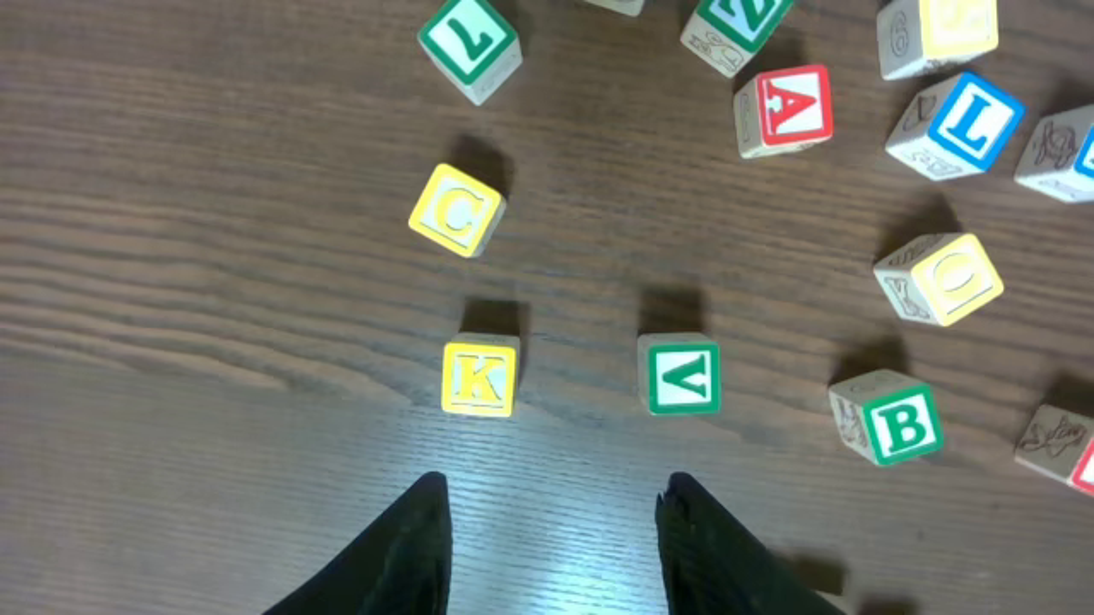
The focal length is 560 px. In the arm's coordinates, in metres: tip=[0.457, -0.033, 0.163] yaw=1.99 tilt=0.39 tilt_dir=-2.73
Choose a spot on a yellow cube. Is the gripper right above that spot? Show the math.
Yellow cube: pixel (462, 205)
Going straight down, the gripper lands at: (547, 355)
Offset right in the image ~ -0.035 m
Offset up in the image ~ 0.066 m
Image right, in the arm's axes = (cos(yaw), sin(yaw)) = (cos(1.99), sin(1.99)) = (-0.407, 0.913)
Image up, in the arm's axes = (-sin(yaw), cos(yaw)) = (-0.913, -0.407)
Move = offset right * image right + offset up * image up = -0.035 * (-0.407, 0.913) + 0.066 * (-0.913, -0.407) = (-0.046, -0.059) m
New position = tip + move = (0.457, -0.033) + (-0.046, -0.059) = (0.411, -0.092) m
Length of the move = sqrt((-0.046)**2 + (-0.059)**2) = 0.075 m
Lined up (within 0.02 m)? 0.075 >= 0.02, so no
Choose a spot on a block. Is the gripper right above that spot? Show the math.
Block: pixel (954, 128)
Going straight down, the gripper lands at: (547, 355)
Offset right in the image ~ 0.163 m
Offset up in the image ~ 0.099 m
Image right, in the arm's axes = (cos(yaw), sin(yaw)) = (cos(1.99), sin(1.99)) = (-0.407, 0.913)
Image up, in the arm's axes = (-sin(yaw), cos(yaw)) = (-0.913, -0.407)
Move = offset right * image right + offset up * image up = 0.163 * (-0.407, 0.913) + 0.099 * (-0.913, -0.407) = (-0.157, 0.109) m
New position = tip + move = (0.457, -0.033) + (-0.157, 0.109) = (0.300, 0.076) m
Length of the move = sqrt((-0.157)**2 + 0.109**2) = 0.191 m
Lined up (within 0.02 m)? 0.191 >= 0.02, so no
